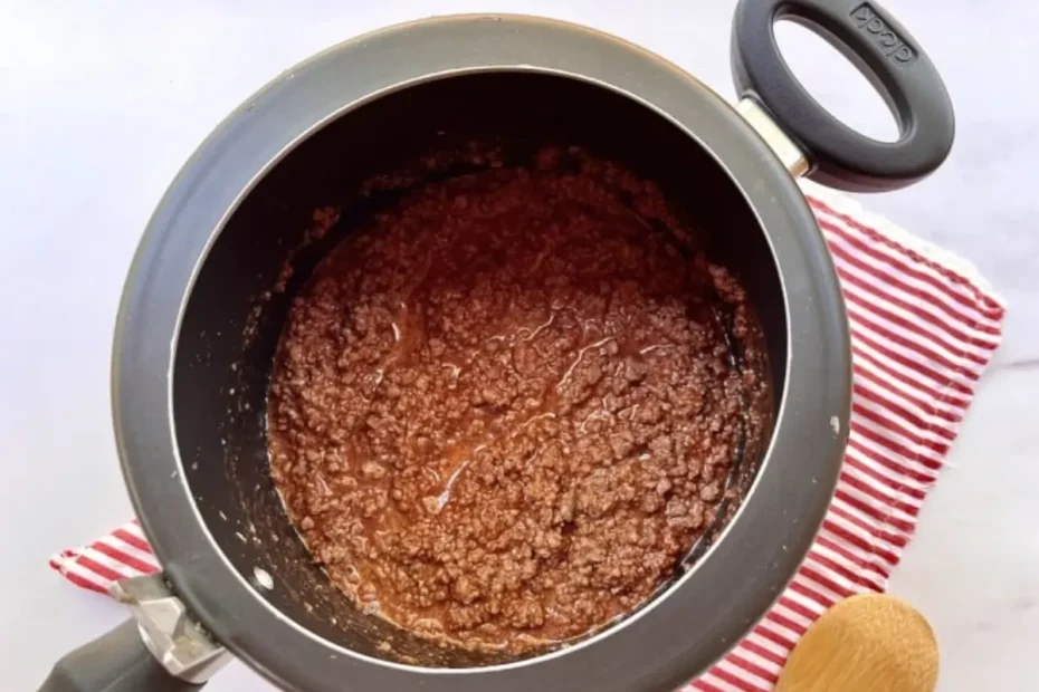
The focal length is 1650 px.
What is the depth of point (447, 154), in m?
0.511
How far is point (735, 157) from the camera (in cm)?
44.2
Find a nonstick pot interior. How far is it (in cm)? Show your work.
Pixel: (280, 237)
Endpoints: (187, 478), (629, 98)
Span in the image = √((629 - 187)² + (478 - 98)²) = 583 px
Physical span ≈ 17.1 cm
Distance from the camera = focal length · physical span / span in the image = 1650 · 17.1 / 583 = 48.4 cm
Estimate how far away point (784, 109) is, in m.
0.455
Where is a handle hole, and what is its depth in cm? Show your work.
Pixel: (835, 82)
Endpoints: (775, 23), (896, 141)
Span in the image = √((896 - 775)² + (141 - 23)²) = 169 px
Physical span ≈ 5.7 cm
Distance from the camera = focal length · physical span / span in the image = 1650 · 5.7 / 169 = 55.7 cm
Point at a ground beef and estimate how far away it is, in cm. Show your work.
Pixel: (514, 404)
Endpoints: (335, 583), (684, 230)
Span in the image = √((684 - 335)² + (583 - 230)²) = 496 px
Physical span ≈ 15.3 cm
Distance from the camera = focal length · physical span / span in the image = 1650 · 15.3 / 496 = 50.9 cm
